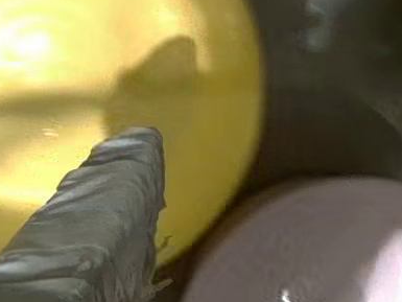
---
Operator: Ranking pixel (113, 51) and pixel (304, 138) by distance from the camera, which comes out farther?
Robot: pixel (304, 138)
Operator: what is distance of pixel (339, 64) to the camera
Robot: 9.5 inches
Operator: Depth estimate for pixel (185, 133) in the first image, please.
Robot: 8.4 inches
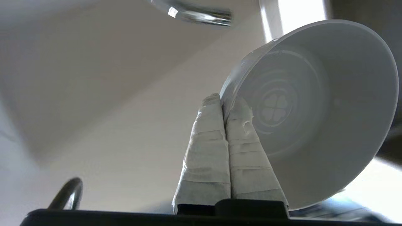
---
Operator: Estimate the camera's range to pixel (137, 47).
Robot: 21.1 inches
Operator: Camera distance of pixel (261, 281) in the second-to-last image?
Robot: 9.6 inches
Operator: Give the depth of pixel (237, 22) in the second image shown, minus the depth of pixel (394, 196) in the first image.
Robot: 12.7 inches
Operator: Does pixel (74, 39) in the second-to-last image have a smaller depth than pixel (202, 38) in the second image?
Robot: yes
